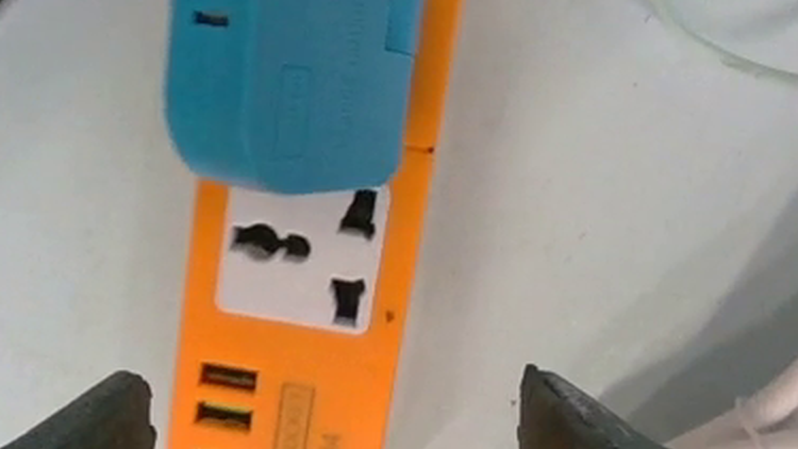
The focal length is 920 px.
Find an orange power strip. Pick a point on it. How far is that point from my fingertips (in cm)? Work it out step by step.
Where the fingertips would meet: at (334, 388), depth ≈ 14.9 cm
Orange power strip: at (301, 269), depth ≈ 19.8 cm
Ahead = object depth − fingertip depth = 19.8 − 14.9 = 4.9 cm
Right of the fingertips ≈ -0.7 cm
Down from the fingertips ≈ -2.0 cm
Total distance = √(ahead² + right² + down²) = √(4.9² + (-0.7)² + (-2.0)²) = 5.3 cm
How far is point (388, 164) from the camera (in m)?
0.172
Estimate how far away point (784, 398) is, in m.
0.195
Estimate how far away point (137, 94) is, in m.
0.224
